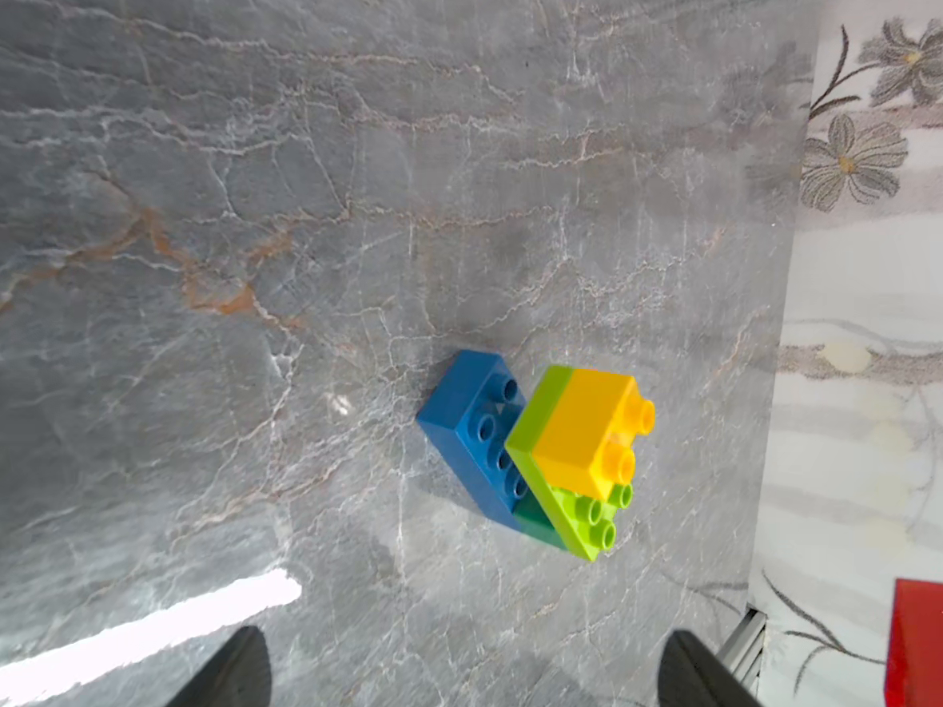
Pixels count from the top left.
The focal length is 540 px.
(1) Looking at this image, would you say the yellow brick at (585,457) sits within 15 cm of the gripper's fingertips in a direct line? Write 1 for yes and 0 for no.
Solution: 1
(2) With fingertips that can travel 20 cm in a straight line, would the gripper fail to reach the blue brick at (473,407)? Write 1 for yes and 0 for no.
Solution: 0
